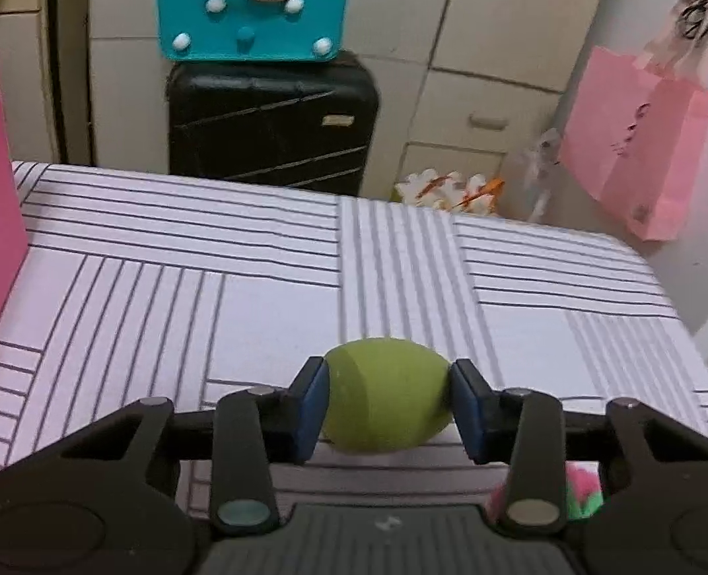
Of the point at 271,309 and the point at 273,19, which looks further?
the point at 273,19

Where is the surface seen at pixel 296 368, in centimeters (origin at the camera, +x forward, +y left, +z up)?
(20.0, 2.4, -3.3)

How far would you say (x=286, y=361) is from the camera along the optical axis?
0.662 ft

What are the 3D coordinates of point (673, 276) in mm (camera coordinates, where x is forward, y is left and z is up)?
(695, -527, 11)

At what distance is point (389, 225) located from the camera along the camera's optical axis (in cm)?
28.3

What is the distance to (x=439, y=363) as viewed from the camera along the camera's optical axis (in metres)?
0.153

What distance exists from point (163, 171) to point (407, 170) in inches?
22.30

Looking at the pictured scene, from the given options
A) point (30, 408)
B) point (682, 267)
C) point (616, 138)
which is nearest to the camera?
point (30, 408)

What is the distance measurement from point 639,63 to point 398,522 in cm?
91.3

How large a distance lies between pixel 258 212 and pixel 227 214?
0.017m

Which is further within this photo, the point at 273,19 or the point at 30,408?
the point at 273,19

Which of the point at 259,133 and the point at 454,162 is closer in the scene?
the point at 259,133

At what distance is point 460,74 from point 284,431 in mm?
1024

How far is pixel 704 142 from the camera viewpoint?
601mm

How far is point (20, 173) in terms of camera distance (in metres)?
0.245

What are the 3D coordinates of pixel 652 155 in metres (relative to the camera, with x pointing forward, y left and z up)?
(0.660, -0.472, 0.205)

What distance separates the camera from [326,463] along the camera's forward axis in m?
0.173

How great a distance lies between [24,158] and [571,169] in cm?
129.3

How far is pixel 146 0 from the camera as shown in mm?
750

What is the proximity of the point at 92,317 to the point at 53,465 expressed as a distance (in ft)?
0.473

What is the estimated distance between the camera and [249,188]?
0.278 m

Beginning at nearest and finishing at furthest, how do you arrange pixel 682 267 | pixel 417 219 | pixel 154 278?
pixel 154 278, pixel 417 219, pixel 682 267

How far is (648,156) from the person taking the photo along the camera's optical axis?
667 mm
